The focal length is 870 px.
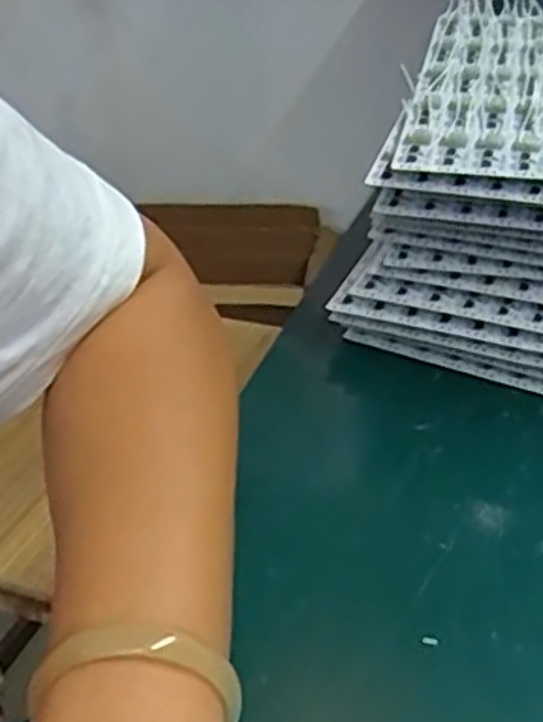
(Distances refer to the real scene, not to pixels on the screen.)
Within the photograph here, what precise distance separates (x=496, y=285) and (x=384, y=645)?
0.658 ft

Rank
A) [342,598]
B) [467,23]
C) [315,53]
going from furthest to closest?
[315,53], [467,23], [342,598]

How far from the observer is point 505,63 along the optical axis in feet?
1.662

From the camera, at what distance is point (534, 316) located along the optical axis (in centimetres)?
42.9

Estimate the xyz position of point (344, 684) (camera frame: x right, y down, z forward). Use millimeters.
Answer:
(27, 116, 310)

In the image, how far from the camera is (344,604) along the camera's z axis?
339 mm

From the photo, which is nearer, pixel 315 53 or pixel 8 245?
pixel 8 245

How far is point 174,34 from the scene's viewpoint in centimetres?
156.2

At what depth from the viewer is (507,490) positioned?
1.257 feet

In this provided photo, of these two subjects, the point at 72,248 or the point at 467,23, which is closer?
the point at 72,248

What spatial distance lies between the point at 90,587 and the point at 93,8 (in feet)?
4.896

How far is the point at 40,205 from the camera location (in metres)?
0.306

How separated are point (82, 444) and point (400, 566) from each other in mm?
137

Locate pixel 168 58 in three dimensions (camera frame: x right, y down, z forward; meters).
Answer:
(-0.184, -0.548, 1.593)

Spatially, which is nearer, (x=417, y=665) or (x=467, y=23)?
(x=417, y=665)

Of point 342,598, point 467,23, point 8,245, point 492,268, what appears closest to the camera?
point 8,245

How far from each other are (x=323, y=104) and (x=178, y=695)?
4.534 ft

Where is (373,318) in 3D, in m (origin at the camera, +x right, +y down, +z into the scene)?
(0.054, -0.023, 0.456)

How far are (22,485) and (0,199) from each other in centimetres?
45.6

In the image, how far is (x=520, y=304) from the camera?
0.434 meters

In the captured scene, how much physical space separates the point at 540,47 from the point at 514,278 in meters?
0.173

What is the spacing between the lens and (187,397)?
1.090 feet
